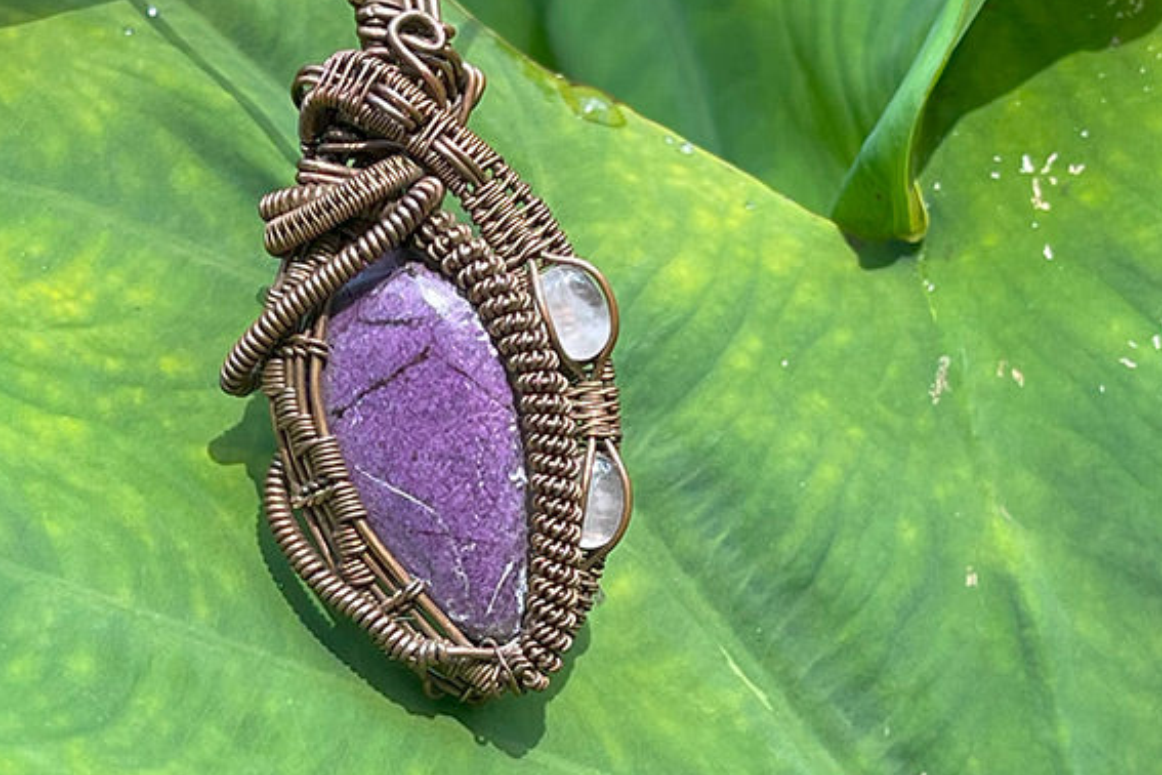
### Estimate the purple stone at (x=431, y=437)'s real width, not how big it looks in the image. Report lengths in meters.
Approximately 0.014 meters.

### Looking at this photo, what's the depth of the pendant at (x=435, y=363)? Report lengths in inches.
10.1 inches from the camera.

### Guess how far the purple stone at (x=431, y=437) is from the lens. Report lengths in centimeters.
Around 25.6 centimeters.

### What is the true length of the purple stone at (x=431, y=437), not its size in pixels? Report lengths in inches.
Around 1.2 inches long.

